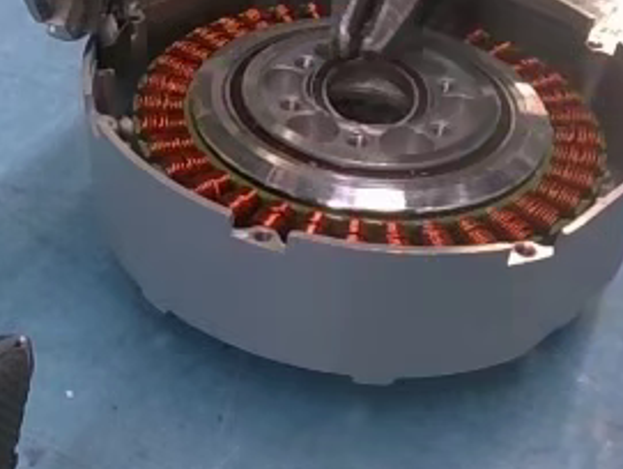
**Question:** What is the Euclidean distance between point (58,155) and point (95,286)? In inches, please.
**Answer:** Approximately 1.5 inches.

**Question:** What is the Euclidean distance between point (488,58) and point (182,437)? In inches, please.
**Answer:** Approximately 3.2 inches.

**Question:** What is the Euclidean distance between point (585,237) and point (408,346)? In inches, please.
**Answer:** Approximately 1.1 inches.

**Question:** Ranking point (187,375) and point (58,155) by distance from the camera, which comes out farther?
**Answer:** Point (58,155).

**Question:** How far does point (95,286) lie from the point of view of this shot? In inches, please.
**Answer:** Approximately 5.8 inches.

